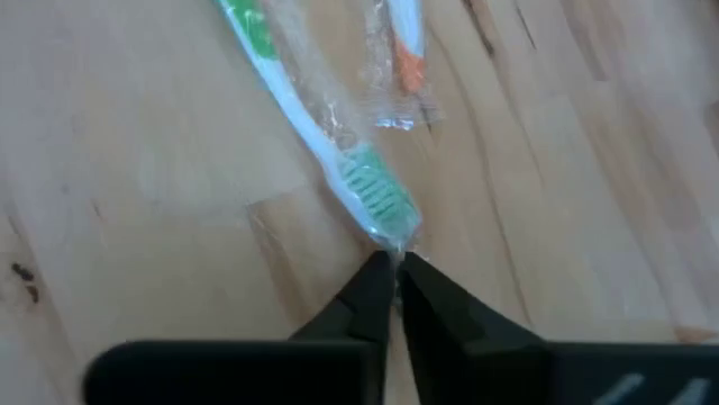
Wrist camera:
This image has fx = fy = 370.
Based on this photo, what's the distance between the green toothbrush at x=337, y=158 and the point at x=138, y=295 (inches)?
2.5 inches

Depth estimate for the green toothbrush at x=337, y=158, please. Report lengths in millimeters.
It's roughly 110 millimeters from the lens.

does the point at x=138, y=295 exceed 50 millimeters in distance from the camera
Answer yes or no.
Yes

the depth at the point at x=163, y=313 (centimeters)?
Roughly 9.3 centimeters from the viewpoint.

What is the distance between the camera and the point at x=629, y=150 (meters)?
It's 0.145 meters away.

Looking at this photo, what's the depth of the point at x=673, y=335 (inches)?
The camera is 5.4 inches from the point at x=673, y=335.

